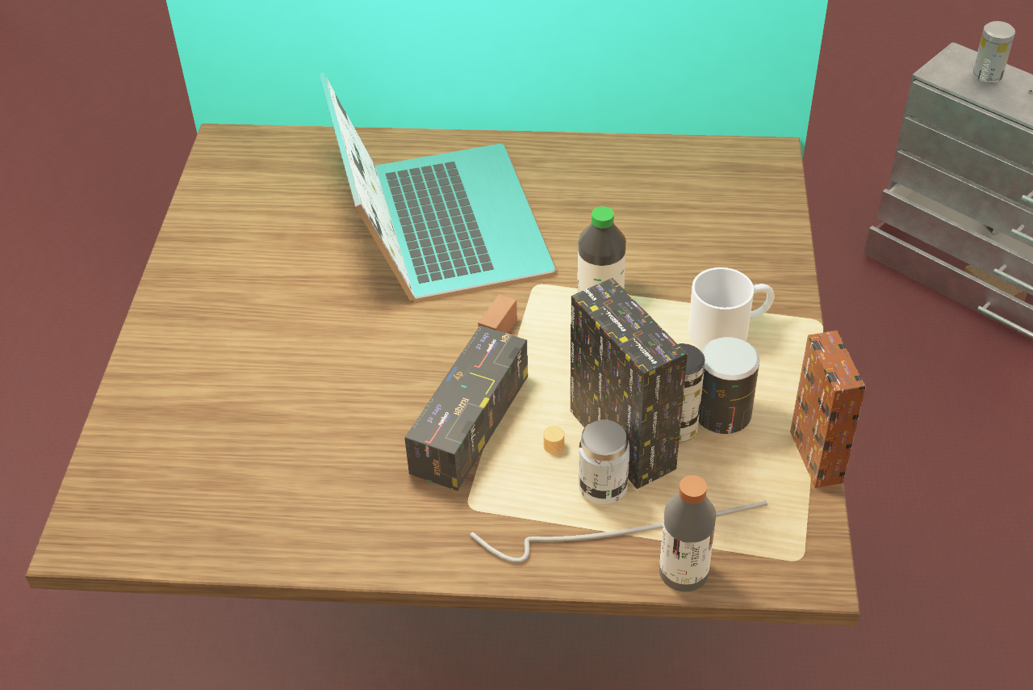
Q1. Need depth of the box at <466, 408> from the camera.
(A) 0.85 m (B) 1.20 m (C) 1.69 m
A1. (C)

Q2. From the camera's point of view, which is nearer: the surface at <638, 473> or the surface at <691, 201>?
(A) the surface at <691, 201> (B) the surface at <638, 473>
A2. (B)

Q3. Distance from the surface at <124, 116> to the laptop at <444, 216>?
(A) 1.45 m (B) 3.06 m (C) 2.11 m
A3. (C)

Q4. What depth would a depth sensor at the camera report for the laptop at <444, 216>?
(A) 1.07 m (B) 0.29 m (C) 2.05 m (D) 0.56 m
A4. (C)

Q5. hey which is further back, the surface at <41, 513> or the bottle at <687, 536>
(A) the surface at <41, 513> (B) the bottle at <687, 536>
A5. (A)

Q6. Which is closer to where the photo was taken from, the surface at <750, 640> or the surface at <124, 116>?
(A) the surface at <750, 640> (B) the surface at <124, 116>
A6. (A)

